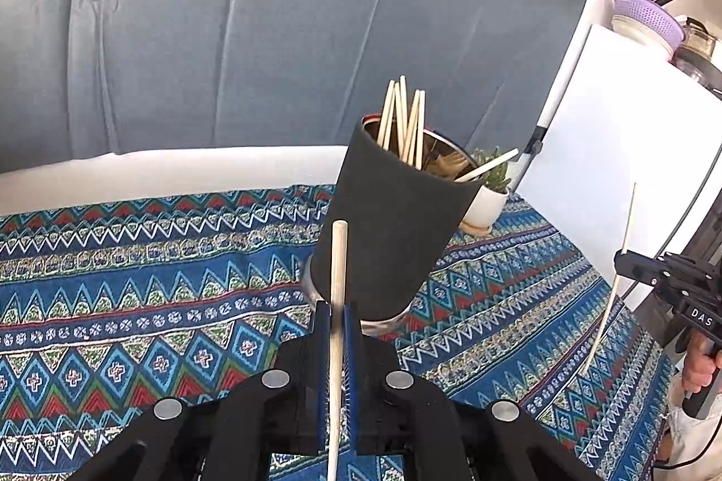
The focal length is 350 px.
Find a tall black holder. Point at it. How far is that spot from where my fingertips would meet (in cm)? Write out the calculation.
Where the fingertips would meet: pixel (331, 317), depth: about 13.1 cm
Tall black holder: pixel (401, 214), depth: about 23.1 cm
Forward = object depth - fingertip depth = 23.1 - 13.1 = 10.0 cm
Right of the fingertips: about 4.7 cm
Down from the fingertips: about -4.3 cm
Distance = sqrt(forward^2 + right^2 + down^2) = sqrt(10.0^2 + 4.7^2 + (-4.3)^2) = 11.9 cm
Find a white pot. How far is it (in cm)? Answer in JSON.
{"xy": [485, 209], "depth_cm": 46.7}
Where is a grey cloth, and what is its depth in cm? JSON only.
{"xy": [150, 5], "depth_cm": 29.3}
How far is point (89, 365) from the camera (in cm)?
19.7
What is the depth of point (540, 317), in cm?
38.1
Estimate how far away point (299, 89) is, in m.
0.461
